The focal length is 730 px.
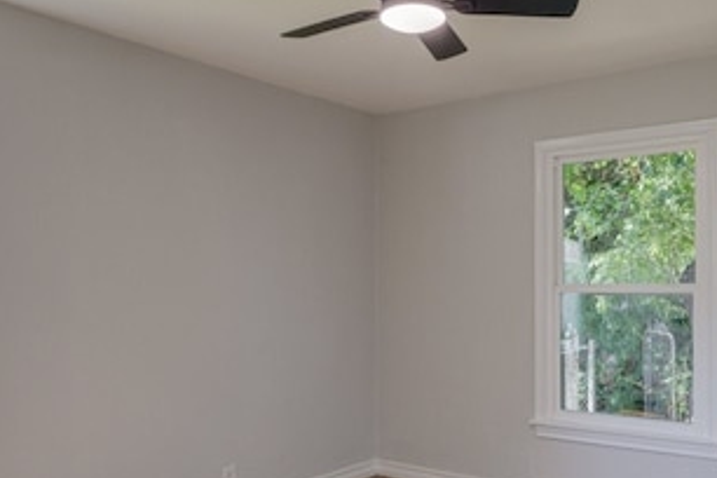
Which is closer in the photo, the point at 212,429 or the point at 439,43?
the point at 439,43

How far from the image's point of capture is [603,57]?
12.7ft

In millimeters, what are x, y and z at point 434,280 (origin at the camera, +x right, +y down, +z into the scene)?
(530, 284, 4931)

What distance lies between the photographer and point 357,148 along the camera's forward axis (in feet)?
17.0

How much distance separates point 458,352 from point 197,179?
194cm

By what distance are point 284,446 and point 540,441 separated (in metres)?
1.59

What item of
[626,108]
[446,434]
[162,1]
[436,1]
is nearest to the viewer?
[436,1]

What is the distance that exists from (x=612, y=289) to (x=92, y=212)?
2.78 metres

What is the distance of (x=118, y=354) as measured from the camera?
3783 millimetres

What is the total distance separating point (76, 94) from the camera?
147 inches

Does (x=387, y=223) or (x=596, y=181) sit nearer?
(x=596, y=181)

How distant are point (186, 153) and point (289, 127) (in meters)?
0.79

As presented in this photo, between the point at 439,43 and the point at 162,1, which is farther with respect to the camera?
the point at 162,1

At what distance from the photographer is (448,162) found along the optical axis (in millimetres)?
4893

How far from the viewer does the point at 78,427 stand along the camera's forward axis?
3608mm

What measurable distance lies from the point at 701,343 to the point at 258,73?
2.90m

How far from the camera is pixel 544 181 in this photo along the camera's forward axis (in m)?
4.41

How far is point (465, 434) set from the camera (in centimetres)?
469

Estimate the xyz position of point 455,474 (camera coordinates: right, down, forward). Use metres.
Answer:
(0.65, 1.57, 4.70)

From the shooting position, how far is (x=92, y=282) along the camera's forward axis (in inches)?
146

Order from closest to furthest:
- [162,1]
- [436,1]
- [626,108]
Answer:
[436,1] < [162,1] < [626,108]

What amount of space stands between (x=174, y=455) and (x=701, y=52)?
350cm

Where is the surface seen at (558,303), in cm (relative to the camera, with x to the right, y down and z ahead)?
(123, 39, 433)
